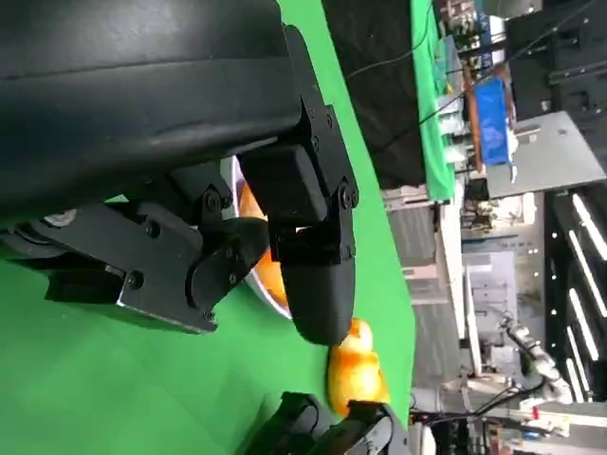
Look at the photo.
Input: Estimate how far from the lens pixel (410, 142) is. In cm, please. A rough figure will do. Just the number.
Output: 106
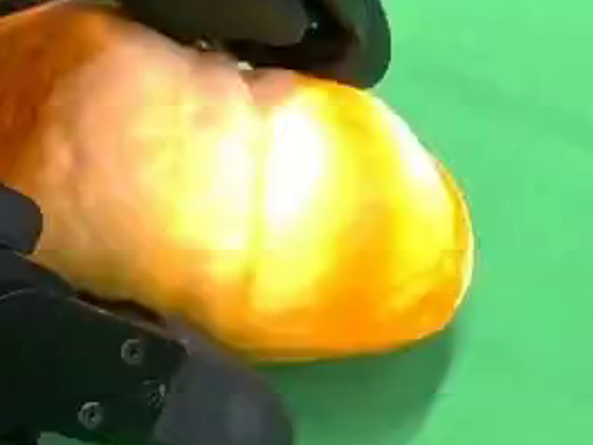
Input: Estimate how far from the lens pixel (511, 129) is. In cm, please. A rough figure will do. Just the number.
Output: 23
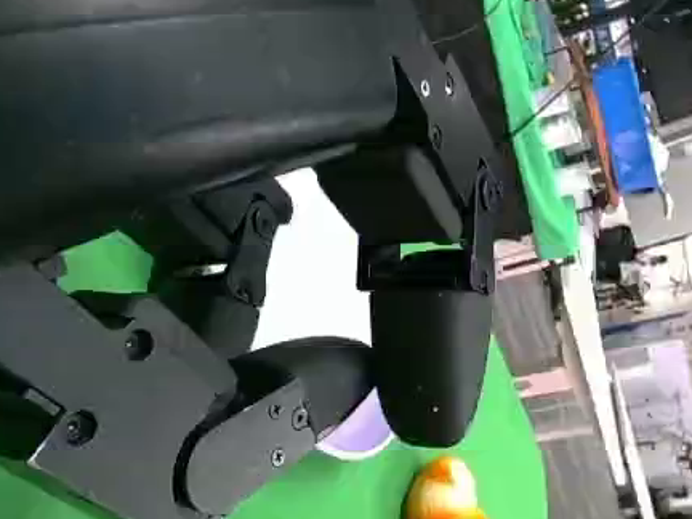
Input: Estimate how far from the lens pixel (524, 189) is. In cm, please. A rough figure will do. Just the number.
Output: 108
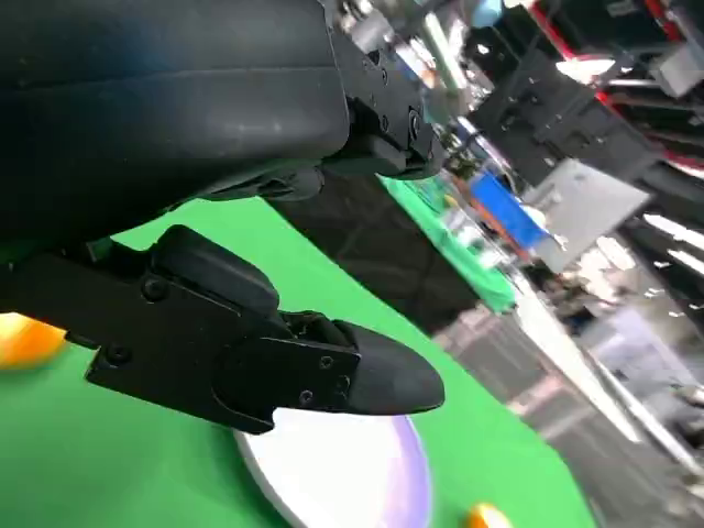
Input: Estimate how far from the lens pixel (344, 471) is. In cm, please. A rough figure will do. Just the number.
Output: 32
